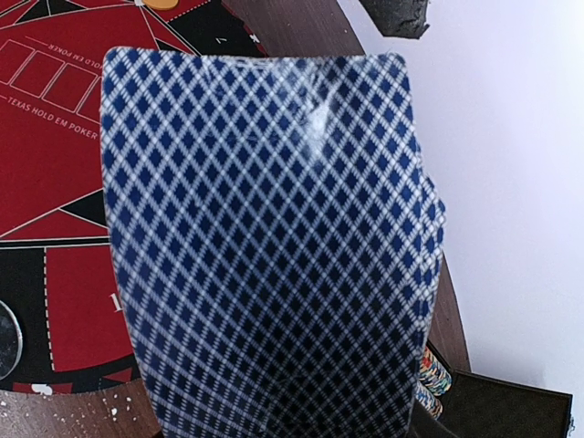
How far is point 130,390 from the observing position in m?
0.18

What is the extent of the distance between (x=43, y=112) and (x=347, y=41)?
49.5 cm

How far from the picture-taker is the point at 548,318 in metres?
0.37

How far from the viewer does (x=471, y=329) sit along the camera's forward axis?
18.76 inches

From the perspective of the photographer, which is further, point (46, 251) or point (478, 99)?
point (478, 99)

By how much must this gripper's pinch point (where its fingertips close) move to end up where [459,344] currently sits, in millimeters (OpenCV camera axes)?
(286, 172, 372)

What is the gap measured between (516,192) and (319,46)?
38.3cm

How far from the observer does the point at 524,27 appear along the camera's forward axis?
0.32 metres

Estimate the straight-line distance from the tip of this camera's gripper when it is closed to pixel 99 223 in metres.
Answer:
0.19

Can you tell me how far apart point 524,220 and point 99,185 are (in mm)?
537

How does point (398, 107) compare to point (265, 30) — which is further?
point (265, 30)

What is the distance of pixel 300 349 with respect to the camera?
2.21 inches

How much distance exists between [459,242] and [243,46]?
0.45 metres

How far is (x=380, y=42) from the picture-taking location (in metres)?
0.51

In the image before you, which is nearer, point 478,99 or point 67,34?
point 67,34

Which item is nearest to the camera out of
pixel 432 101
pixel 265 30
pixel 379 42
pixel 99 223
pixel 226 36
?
pixel 99 223

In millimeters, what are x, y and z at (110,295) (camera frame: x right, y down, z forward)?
(-134, 57, 192)

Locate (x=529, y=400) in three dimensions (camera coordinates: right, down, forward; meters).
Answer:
(0.328, 0.259, 0.296)

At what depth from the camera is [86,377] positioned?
0.532ft

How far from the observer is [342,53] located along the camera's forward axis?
0.47m

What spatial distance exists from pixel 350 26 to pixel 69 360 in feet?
2.17

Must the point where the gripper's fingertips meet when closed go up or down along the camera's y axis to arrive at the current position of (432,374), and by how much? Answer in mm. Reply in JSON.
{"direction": "down", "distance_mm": 144}

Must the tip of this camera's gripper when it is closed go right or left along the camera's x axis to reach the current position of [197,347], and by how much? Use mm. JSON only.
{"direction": "left", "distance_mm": 19}

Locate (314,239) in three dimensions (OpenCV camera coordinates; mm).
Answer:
(3, 4, 55)

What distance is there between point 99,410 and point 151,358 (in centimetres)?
20.1

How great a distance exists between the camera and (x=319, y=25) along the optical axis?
0.46 m

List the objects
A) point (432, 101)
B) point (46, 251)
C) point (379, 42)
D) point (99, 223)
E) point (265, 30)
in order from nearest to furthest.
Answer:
point (46, 251), point (99, 223), point (265, 30), point (432, 101), point (379, 42)
